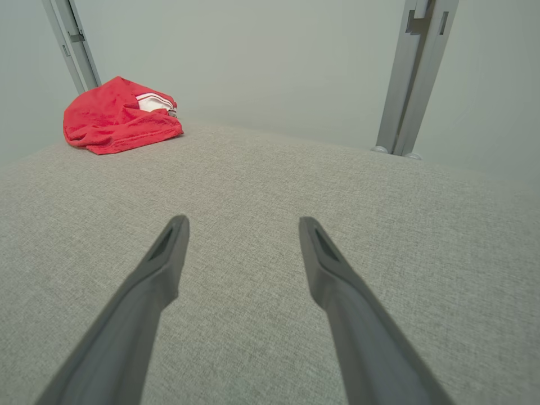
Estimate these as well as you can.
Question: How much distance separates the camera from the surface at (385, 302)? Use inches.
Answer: 7.5 in

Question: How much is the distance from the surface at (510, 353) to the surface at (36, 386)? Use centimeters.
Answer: 28.1 cm

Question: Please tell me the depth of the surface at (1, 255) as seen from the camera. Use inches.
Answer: 9.2 in

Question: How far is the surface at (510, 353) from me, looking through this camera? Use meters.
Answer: 0.166 m

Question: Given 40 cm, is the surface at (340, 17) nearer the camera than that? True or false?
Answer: false

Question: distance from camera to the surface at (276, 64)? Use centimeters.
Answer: 65.5 cm

